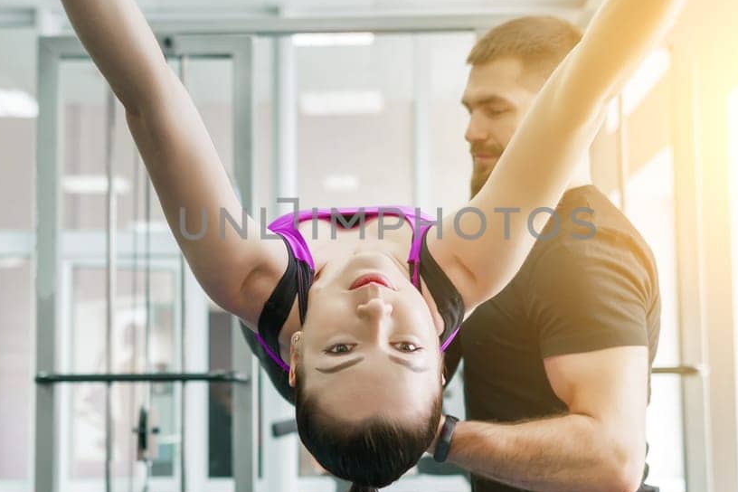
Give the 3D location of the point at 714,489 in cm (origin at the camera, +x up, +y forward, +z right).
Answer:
(-88, 411, 125)

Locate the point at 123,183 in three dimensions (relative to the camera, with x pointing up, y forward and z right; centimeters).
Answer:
(41, 742, -160)

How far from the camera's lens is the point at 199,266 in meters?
1.20

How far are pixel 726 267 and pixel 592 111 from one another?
2.94 m

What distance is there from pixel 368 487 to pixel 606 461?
0.27m

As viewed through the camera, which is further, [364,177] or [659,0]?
[364,177]

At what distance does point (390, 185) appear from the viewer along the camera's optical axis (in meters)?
6.54

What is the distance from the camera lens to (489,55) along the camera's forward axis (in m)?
1.66

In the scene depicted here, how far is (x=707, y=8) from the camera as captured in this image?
13.6 ft

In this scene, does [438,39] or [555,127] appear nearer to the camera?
[555,127]

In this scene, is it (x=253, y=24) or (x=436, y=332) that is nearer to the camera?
(x=436, y=332)

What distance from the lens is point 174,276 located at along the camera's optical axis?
6471 mm

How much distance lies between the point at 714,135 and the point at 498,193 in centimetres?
304

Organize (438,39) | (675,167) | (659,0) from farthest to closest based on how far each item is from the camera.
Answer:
(438,39) → (675,167) → (659,0)

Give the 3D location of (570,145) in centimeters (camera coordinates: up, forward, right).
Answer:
(10, 117, 21)

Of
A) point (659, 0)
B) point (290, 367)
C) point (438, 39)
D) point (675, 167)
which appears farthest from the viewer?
point (438, 39)

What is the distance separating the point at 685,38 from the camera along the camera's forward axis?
8.55ft

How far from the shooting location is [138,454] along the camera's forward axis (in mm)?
2906

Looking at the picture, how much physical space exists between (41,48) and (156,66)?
194 cm

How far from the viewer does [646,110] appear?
17.3 feet

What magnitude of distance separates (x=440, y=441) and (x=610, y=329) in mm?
339

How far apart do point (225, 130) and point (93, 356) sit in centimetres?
155

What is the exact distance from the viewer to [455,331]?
129cm
